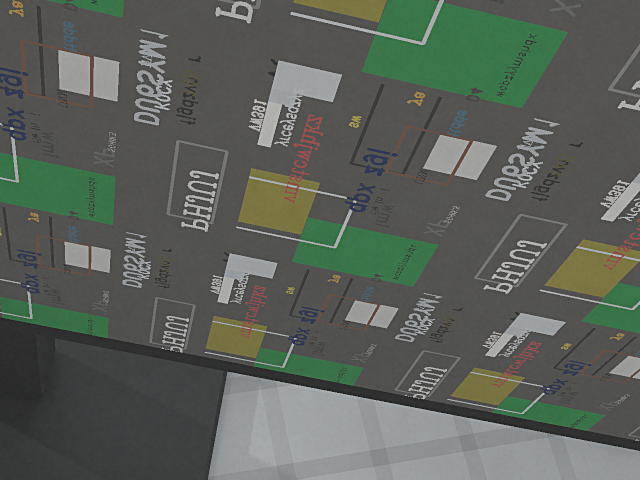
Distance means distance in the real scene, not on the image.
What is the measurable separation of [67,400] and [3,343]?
6.3 centimetres

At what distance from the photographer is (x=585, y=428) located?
0.41 m

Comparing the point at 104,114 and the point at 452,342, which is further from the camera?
the point at 452,342

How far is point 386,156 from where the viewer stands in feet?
0.88

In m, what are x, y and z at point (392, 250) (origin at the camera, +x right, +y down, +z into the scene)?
(0.022, 0.003, 0.309)

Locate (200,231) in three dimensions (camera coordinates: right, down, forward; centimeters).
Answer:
(-3.6, -0.3, 31.3)

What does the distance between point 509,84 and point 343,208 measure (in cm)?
7.0

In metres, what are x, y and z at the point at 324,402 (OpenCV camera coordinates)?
(0.002, 0.081, 0.519)

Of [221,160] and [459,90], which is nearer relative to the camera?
[459,90]

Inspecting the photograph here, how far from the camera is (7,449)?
1.533ft

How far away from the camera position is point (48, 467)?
467 mm

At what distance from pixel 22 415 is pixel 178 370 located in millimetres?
75

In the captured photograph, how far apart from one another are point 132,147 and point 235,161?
28 mm

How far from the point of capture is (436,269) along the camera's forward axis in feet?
1.03

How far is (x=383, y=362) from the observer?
14.85 inches

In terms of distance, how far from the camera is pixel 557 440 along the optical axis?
1.752 ft

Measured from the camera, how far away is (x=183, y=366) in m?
0.50

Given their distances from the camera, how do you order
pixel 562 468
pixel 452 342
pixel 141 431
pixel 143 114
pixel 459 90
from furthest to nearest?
pixel 562 468 > pixel 141 431 > pixel 452 342 > pixel 143 114 > pixel 459 90

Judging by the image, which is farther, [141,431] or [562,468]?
[562,468]

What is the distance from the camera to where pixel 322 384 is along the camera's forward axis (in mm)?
403

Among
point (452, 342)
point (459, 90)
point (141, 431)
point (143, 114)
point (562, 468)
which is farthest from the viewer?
point (562, 468)

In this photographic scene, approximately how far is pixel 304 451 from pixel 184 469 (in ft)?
0.20

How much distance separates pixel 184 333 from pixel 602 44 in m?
0.20
